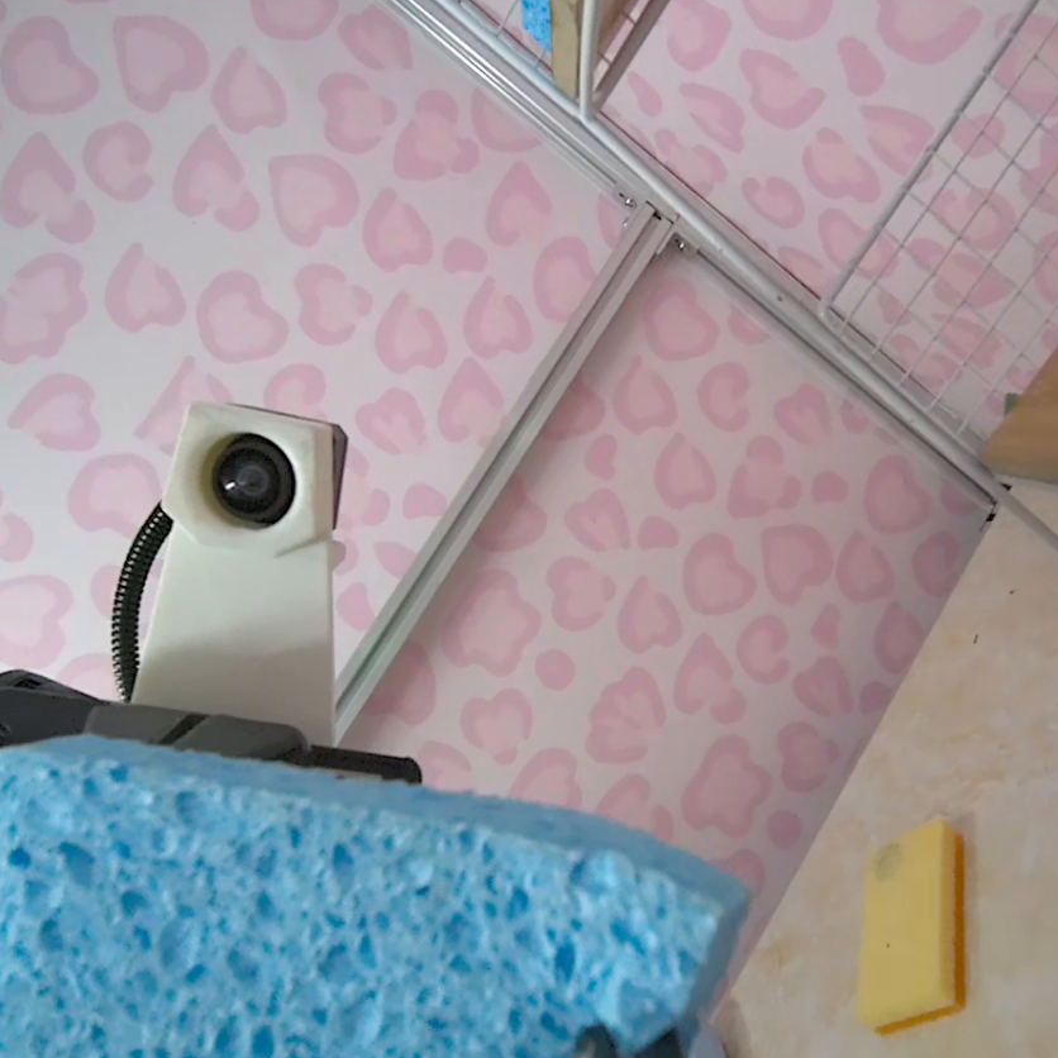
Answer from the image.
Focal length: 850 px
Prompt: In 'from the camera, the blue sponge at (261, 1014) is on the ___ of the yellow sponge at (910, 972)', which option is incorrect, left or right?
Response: right

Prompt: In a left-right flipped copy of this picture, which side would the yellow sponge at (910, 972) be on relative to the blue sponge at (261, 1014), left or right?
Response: left

